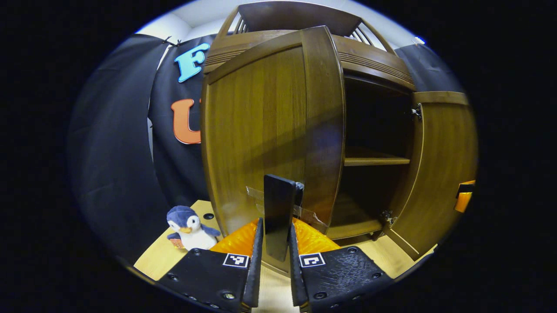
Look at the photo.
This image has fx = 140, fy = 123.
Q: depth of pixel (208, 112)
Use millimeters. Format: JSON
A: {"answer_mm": 243}
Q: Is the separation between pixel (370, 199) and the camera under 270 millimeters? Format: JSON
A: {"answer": false}
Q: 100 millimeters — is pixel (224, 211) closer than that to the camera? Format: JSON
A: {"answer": false}
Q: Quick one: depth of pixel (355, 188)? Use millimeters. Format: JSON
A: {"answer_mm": 599}
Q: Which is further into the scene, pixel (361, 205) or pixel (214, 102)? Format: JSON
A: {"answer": "pixel (361, 205)"}
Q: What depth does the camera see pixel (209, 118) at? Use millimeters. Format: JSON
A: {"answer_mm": 245}
